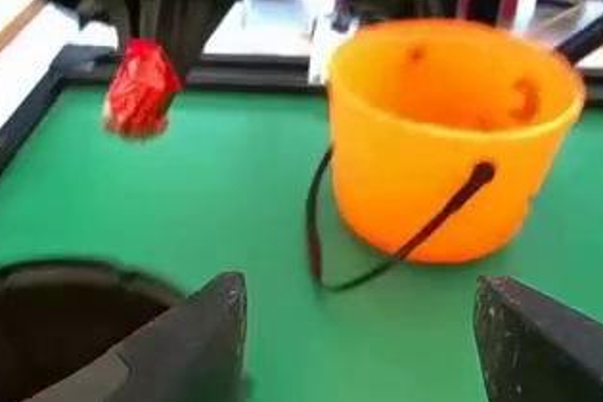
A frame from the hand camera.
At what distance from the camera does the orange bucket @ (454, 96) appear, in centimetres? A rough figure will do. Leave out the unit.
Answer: 53
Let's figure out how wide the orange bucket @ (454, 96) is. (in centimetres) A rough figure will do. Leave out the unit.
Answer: 15
